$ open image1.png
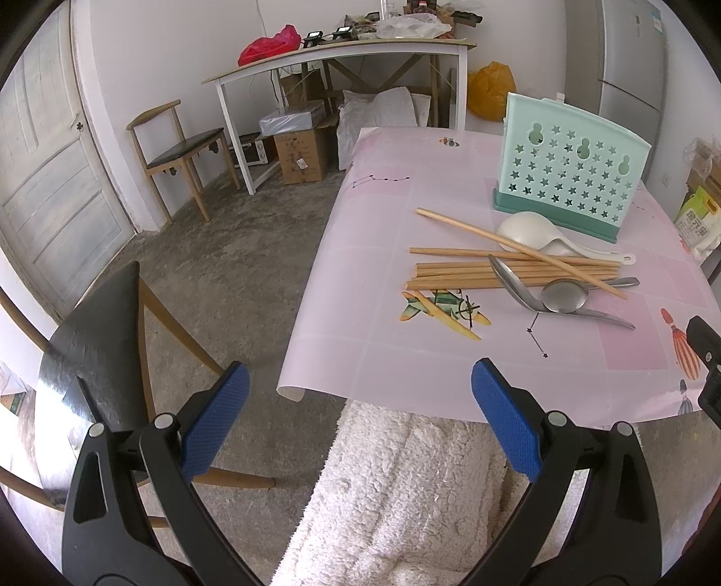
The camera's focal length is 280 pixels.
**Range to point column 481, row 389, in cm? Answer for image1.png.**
9.9 cm

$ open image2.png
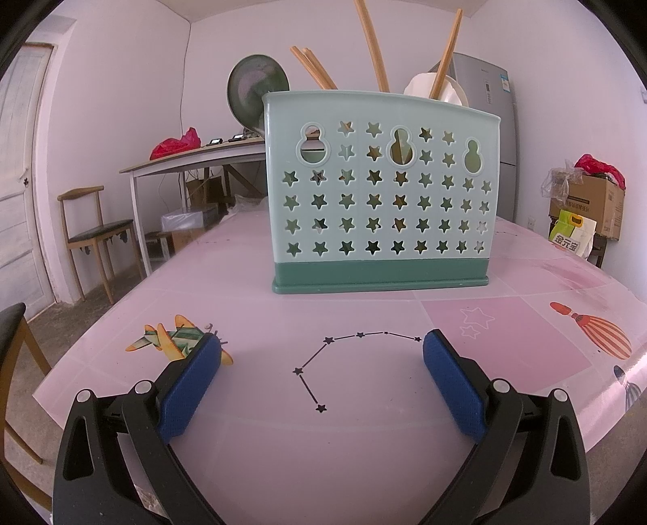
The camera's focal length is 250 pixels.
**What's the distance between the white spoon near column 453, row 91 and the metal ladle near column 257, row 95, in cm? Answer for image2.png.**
14.0 cm

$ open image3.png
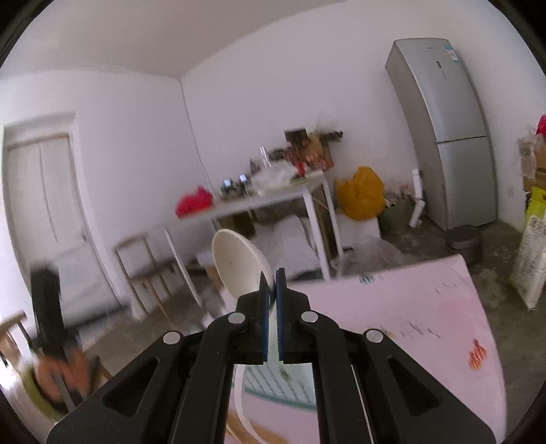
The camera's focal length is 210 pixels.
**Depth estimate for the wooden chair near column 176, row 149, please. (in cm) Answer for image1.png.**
109.3 cm

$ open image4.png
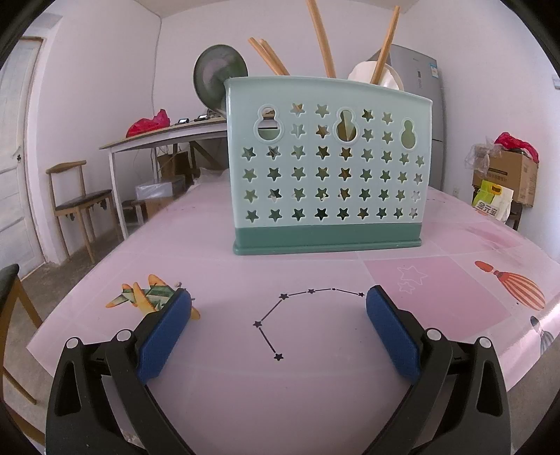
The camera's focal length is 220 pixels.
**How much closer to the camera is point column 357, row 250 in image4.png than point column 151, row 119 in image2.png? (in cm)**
137.5 cm

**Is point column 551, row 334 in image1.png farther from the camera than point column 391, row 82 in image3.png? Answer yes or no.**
no

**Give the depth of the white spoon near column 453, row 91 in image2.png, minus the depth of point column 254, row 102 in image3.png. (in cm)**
-193.3 cm

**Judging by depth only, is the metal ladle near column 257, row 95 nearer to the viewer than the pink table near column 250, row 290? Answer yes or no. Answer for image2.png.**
yes

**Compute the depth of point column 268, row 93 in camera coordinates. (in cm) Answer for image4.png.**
13.2 cm

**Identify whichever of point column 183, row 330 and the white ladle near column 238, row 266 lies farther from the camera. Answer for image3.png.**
point column 183, row 330

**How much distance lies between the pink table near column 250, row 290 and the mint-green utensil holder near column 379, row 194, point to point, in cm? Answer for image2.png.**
11.4 cm

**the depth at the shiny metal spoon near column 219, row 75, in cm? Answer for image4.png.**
12.3 cm

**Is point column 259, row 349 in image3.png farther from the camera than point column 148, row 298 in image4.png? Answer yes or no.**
no

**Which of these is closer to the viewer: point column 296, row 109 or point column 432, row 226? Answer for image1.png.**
point column 432, row 226

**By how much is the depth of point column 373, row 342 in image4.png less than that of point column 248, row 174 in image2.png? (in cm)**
195.2 cm

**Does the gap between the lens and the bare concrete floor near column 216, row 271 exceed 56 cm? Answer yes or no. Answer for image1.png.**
yes

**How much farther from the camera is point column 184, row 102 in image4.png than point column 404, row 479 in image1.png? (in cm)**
180.7 cm

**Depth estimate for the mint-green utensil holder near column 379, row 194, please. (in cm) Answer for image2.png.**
15.6 cm

